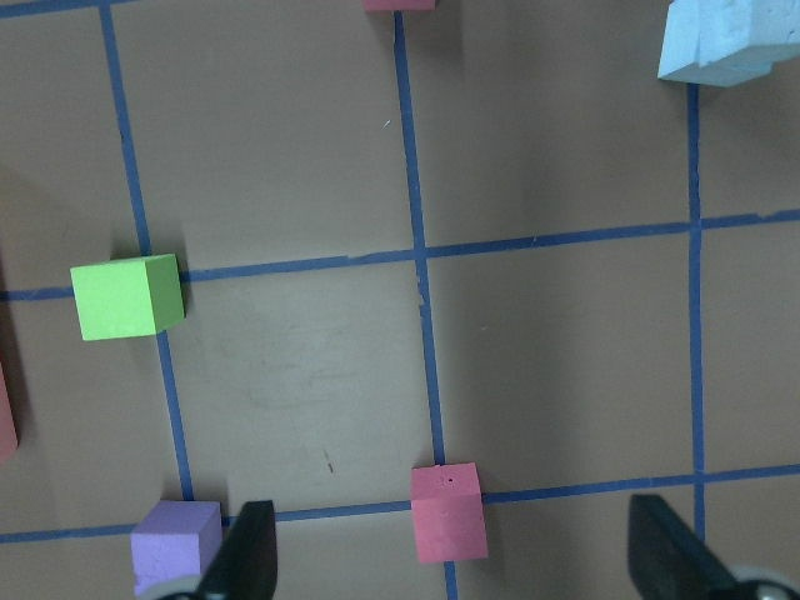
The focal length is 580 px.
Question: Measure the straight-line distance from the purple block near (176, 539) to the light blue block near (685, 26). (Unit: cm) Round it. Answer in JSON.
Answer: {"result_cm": 59}

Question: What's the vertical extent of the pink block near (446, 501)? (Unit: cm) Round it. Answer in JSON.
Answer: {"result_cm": 6}

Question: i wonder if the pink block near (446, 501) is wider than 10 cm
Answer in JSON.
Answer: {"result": false}

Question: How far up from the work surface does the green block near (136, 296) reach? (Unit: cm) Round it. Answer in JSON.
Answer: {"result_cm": 6}

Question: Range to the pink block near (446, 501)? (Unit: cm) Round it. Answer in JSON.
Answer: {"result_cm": 48}

